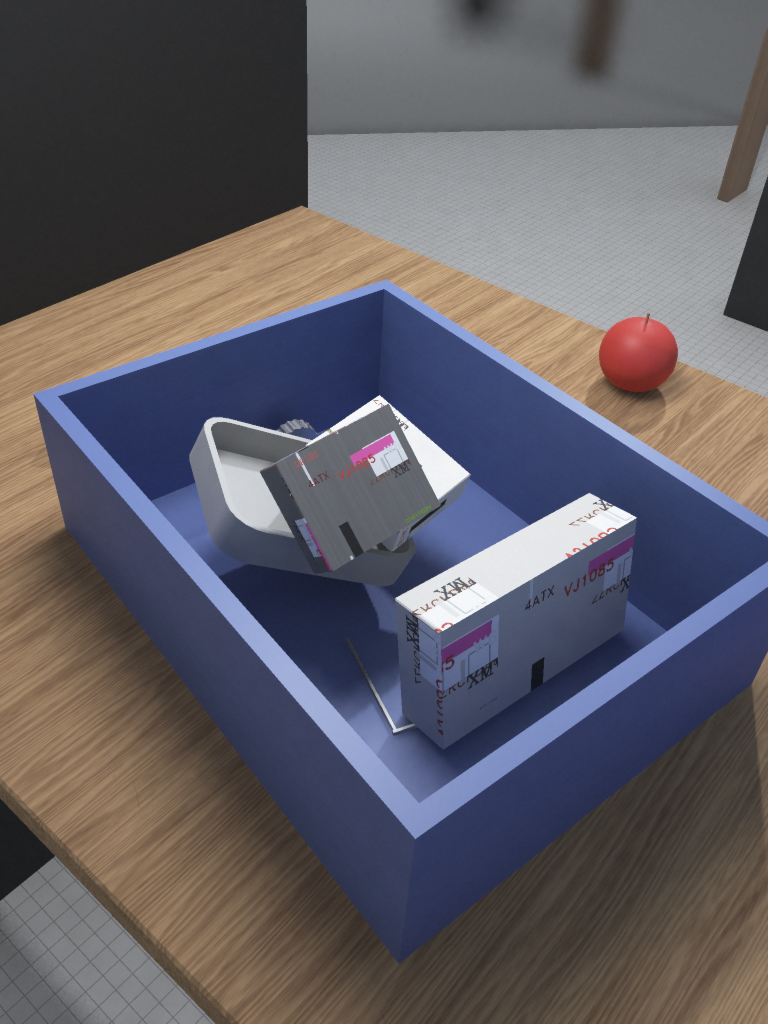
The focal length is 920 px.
[request] How far away does the box at (350, 489) sit from the point where this was shot (mm)? A rough figure will do.
[reply] Along the camera's viewing axis, the box at (350, 489) is 544 mm out.
[request] What is the depth value of the hex key at (376, 694) (mm)? A rough figure will do.
[reply] The hex key at (376, 694) sits 582 mm from the camera.
[request] From the camera, how far is the point at (536, 465) (mm)? A rough figure will do.
[reply] From the viewpoint of this photo, the point at (536, 465) is 682 mm away.
[request] Of the point at (623, 677) and the point at (68, 942), which lies nearer to the camera?
[reply] Between the point at (623, 677) and the point at (68, 942), the one that comes first in depth is the point at (623, 677).
[request] need distance the hex key at (376, 694) to the point at (583, 730)
(in mm) A rough figure will do.
[reply] The hex key at (376, 694) and the point at (583, 730) are 170 mm apart.
